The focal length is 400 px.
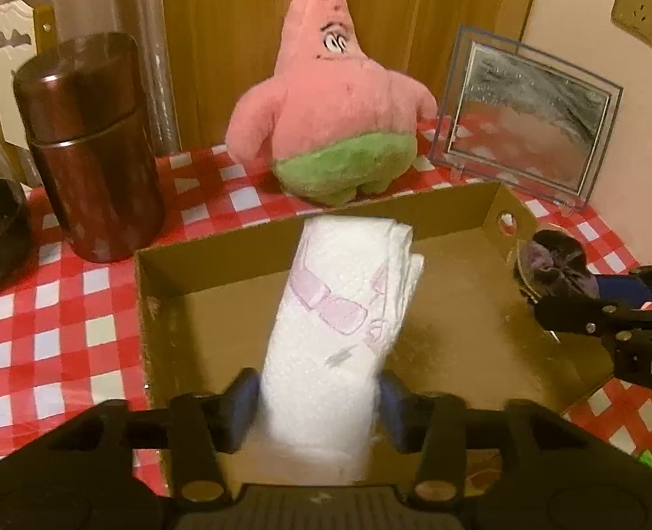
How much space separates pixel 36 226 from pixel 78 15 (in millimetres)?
924

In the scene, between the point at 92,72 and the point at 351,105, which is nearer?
the point at 92,72

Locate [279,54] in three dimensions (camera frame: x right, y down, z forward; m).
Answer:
(-0.047, -0.219, 0.370)

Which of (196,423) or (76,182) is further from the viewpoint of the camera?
(76,182)

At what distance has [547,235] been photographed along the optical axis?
0.205 meters

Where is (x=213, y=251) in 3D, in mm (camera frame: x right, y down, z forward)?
(-86, -11, 298)

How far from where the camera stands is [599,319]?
15.3 cm

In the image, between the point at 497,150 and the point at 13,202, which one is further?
the point at 497,150

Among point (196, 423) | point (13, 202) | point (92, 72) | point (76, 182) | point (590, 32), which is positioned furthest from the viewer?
point (590, 32)

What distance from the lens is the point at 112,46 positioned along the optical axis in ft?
0.804

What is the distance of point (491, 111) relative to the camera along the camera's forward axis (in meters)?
0.415

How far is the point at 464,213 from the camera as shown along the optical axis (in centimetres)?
37.9

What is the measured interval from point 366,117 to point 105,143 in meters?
0.221

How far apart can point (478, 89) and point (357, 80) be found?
0.557ft

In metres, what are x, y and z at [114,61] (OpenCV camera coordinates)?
(-0.156, -0.154, 0.238)

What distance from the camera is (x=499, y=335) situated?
32.0 centimetres

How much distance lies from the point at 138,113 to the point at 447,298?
31.0 cm

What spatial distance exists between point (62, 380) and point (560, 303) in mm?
351

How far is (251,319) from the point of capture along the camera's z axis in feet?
1.022

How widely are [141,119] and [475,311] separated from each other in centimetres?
33.4

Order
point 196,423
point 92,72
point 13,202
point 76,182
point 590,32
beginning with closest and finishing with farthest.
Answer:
1. point 196,423
2. point 92,72
3. point 76,182
4. point 13,202
5. point 590,32

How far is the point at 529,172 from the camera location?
441mm

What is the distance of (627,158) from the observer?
392mm
